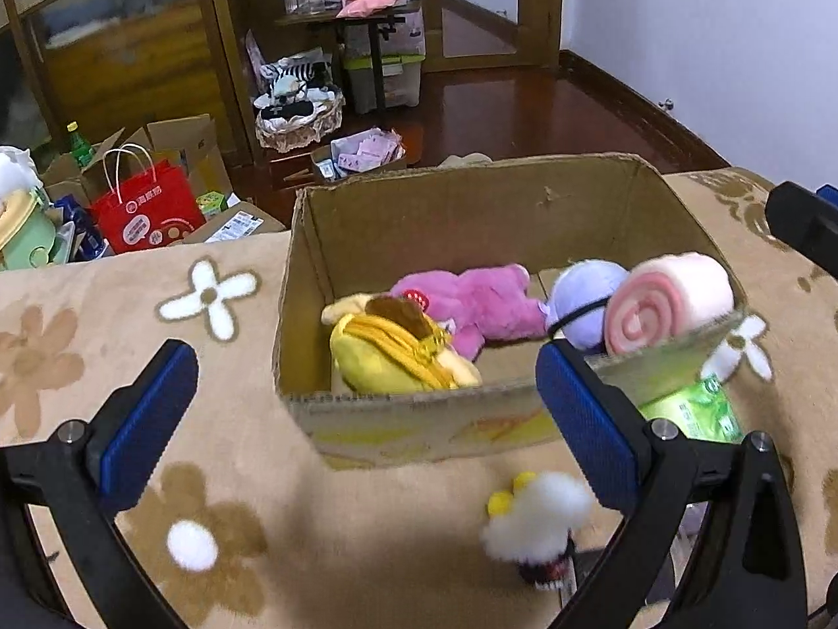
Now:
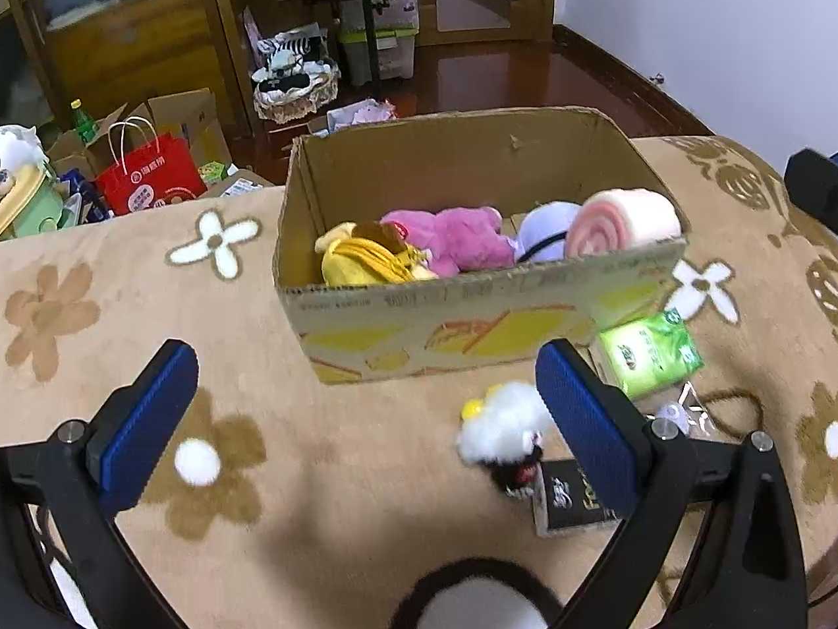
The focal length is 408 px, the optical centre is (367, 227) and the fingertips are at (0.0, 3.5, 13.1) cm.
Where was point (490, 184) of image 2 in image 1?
[519, 239]
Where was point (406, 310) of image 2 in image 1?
[434, 413]
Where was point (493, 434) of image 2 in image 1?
[524, 534]
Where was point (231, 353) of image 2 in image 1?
[227, 429]
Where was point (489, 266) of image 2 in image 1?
[517, 336]
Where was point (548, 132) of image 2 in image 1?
[586, 183]
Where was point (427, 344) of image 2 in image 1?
[453, 437]
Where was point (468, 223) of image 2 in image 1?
[496, 290]
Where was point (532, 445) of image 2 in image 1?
[566, 542]
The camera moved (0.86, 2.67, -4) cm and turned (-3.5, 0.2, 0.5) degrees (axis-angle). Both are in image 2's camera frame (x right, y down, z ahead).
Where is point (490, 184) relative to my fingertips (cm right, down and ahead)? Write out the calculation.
Same point in image 1: (519, 239)
Lens distortion: too large to triangulate
Depth by eye ≈ 32.7 cm
Right of the camera ≈ 10.2 cm
Down from the camera ≈ -3.6 cm
Offset = (right, down, depth) − fingertips = (10.2, -3.6, 32.7) − (0.0, 3.5, 13.1) = (10.2, -7.1, 19.6) cm
Would the fingertips close on that exact spot? no
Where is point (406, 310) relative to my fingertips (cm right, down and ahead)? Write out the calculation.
Same point in image 1: (434, 413)
Lens distortion: too large to triangulate
Depth by eye ≈ 20.2 cm
Right of the camera = (x − centre x) × depth ÷ focal length = (406 − 367) × 20.2 ÷ 408 = 1.9 cm
Down from the camera = (y − centre y) × depth ÷ focal length = (310 − 227) × 20.2 ÷ 408 = 4.1 cm
Offset = (right, down, depth) − fingertips = (1.9, 4.1, 20.2) − (0.0, 3.5, 13.1) = (1.9, 0.6, 7.1) cm
Would the fingertips close on that exact spot? no
